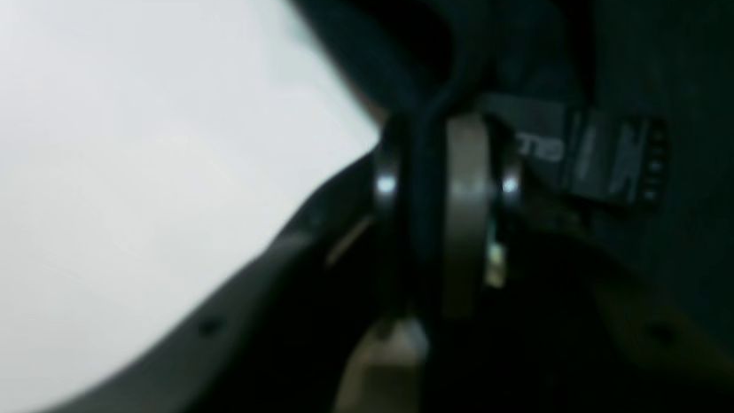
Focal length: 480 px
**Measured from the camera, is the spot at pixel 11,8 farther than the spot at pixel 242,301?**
yep

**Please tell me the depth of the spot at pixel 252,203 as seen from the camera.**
~125 mm

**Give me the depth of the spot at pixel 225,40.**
~119 mm

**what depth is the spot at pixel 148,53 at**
~113 mm

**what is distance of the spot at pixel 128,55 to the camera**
~112 mm

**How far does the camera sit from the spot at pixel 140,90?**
~113 mm

